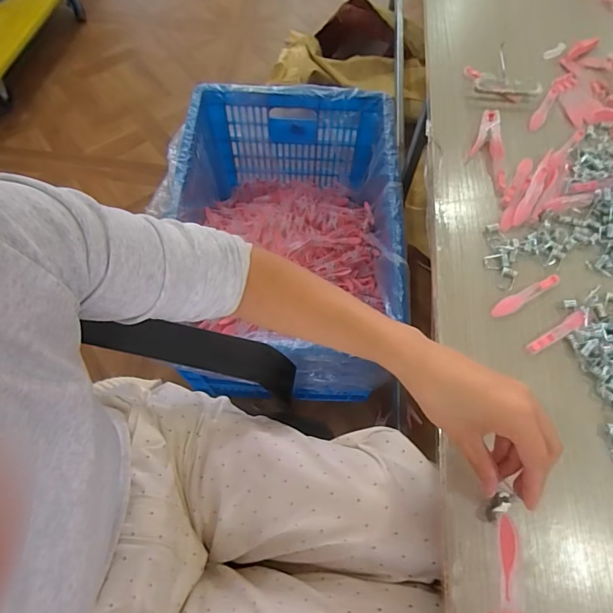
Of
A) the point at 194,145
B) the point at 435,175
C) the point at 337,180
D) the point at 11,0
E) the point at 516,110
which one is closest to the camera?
the point at 435,175

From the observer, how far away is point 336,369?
79.8 centimetres

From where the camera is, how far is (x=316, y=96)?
104.2 cm

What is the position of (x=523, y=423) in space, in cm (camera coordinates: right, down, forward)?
(13.9, 7.5, 27.2)

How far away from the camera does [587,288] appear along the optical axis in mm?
414

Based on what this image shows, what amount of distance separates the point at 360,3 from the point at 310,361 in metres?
1.37

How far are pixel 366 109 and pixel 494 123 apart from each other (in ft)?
2.04

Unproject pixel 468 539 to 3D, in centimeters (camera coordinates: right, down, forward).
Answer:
(12.2, 17.5, 32.0)

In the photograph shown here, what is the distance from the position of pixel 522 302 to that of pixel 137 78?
1723 mm

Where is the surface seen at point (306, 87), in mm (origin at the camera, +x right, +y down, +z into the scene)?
(1, -535, 1040)

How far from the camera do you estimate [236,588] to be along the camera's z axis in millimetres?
421

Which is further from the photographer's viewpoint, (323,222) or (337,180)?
(337,180)

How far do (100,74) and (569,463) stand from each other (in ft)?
6.35

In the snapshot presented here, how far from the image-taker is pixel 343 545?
381 mm

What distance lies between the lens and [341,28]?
157.8 cm

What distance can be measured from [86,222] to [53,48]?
1912 mm

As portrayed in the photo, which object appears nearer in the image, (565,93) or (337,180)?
(565,93)

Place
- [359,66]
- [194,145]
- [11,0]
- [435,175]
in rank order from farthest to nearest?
[11,0] → [359,66] → [194,145] → [435,175]

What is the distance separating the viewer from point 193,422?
50.5cm

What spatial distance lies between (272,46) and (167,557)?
186.6 centimetres

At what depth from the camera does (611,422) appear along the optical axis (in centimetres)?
35.9

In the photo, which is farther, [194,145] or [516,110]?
[194,145]

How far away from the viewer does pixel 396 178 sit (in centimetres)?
92.5
